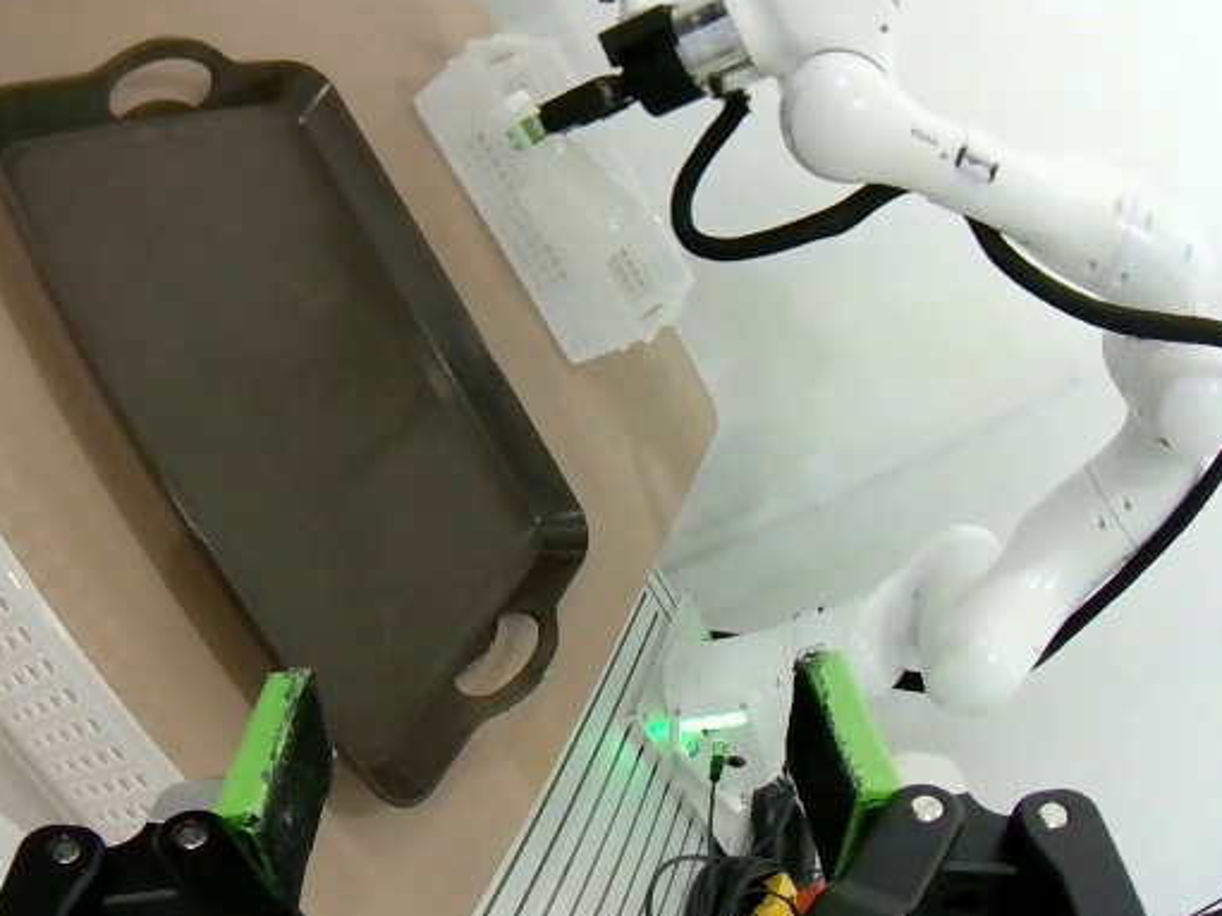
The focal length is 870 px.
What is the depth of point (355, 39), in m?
0.662
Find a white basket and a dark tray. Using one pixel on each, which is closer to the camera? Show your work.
White basket: at (594, 254), depth ~ 67.7 cm
Dark tray: at (276, 333), depth ~ 46.1 cm
Depths: 46.1 < 67.7
Closer: dark tray
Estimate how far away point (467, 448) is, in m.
0.566
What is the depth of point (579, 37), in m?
1.394
